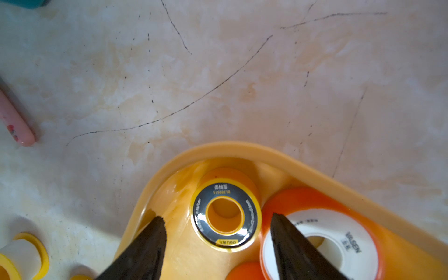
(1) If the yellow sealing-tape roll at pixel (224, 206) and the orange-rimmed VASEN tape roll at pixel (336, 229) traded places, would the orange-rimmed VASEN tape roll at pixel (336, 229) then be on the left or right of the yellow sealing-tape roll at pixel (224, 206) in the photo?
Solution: left
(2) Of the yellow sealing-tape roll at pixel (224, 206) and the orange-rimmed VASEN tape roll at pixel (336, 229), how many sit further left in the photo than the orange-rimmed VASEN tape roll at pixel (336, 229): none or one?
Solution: one
